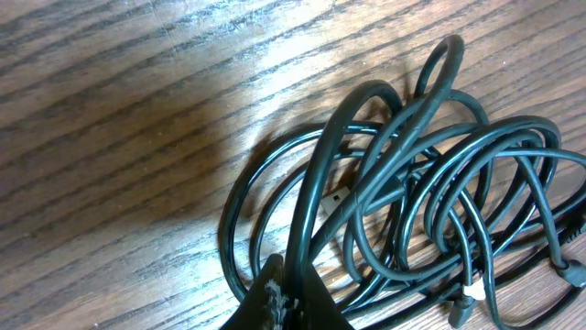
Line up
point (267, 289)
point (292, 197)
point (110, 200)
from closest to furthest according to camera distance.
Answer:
1. point (267, 289)
2. point (110, 200)
3. point (292, 197)

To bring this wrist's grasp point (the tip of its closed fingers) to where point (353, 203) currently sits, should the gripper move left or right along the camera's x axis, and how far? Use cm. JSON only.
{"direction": "right", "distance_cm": 2.0}

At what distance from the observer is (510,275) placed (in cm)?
17.2

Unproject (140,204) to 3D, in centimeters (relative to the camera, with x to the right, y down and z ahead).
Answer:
(-5.0, 1.3, 9.8)

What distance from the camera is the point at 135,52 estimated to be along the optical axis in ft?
0.283

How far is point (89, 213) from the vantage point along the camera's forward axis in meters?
0.093

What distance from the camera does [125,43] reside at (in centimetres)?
8.5

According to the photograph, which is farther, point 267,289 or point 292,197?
point 292,197

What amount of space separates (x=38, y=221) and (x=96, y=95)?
0.042m

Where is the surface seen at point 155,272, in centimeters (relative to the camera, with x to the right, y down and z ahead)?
(-4.9, 3.8, 10.5)

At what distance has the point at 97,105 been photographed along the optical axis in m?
0.087

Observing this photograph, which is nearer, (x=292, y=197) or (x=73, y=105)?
(x=73, y=105)

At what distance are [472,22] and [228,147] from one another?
0.368 feet

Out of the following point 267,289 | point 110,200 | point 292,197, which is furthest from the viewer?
point 292,197

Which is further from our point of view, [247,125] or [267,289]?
[247,125]

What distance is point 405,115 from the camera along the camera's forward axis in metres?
0.103

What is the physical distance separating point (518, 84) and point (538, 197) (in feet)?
0.176

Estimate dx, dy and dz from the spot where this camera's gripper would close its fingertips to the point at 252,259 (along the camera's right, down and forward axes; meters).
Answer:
(-0.015, 0.003, 0.019)

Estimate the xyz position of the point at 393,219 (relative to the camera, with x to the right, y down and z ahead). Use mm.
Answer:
(42, 23, 126)

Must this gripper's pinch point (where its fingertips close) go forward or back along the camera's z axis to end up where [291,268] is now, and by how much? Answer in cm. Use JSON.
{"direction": "back", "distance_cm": 1.7}

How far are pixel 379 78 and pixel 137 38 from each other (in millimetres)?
84

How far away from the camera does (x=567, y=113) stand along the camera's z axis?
15.7cm

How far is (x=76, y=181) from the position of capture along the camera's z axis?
9.0 centimetres

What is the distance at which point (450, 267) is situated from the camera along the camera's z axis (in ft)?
0.454

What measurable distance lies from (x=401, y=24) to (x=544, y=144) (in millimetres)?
81

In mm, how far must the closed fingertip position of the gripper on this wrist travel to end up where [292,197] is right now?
29

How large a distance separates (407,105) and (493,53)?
61mm
